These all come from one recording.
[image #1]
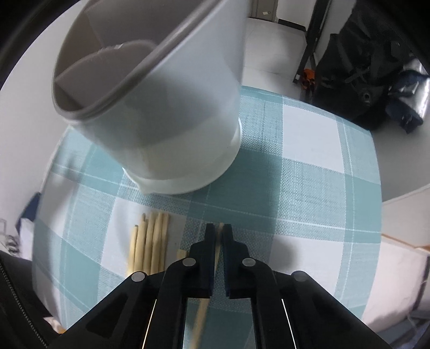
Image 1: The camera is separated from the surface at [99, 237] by 123mm.
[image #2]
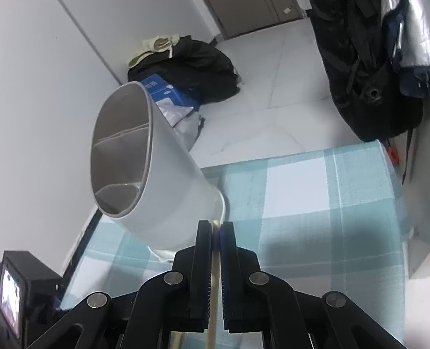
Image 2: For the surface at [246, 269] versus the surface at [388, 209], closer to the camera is the surface at [246, 269].
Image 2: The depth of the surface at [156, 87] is 1248mm.
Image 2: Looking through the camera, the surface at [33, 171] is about 873mm away.
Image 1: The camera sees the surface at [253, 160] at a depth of 145mm.
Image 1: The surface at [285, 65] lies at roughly 819mm from the camera.
